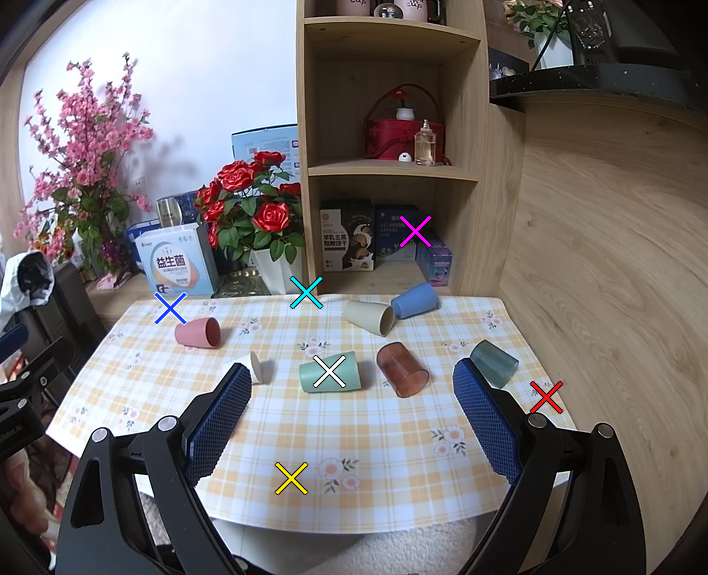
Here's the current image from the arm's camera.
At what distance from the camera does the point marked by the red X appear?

43 cm

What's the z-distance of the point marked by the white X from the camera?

46 cm

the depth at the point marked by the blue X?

72 cm

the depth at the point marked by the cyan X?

80 cm

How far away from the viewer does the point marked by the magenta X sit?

95 cm

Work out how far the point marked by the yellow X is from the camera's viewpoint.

34 cm

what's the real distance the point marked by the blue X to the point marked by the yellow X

65 cm

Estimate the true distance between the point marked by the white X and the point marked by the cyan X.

38 cm

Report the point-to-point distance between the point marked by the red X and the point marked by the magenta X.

70 cm

